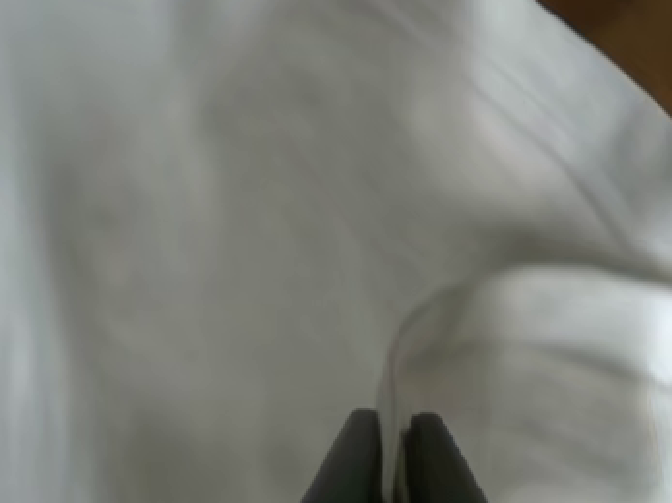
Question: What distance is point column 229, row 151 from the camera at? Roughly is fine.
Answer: About 17 centimeters.

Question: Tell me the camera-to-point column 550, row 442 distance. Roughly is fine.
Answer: About 13 centimeters.

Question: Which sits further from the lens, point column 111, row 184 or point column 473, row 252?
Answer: Point column 111, row 184.

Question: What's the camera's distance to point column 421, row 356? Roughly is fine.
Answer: About 15 centimeters.

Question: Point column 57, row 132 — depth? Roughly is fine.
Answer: About 22 centimeters.

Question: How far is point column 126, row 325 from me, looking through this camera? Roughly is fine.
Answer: About 22 centimeters.

